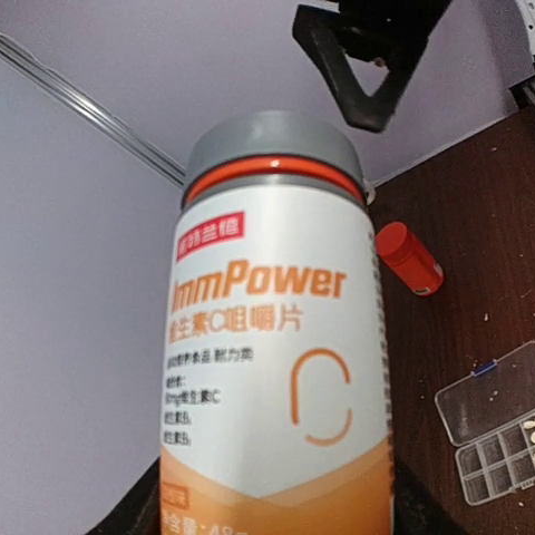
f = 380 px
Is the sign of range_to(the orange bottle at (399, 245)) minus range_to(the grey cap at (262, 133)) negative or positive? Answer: Positive.
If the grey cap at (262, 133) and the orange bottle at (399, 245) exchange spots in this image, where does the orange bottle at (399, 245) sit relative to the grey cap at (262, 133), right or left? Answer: Left.
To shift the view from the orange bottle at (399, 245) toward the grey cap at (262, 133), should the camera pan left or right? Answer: Left.
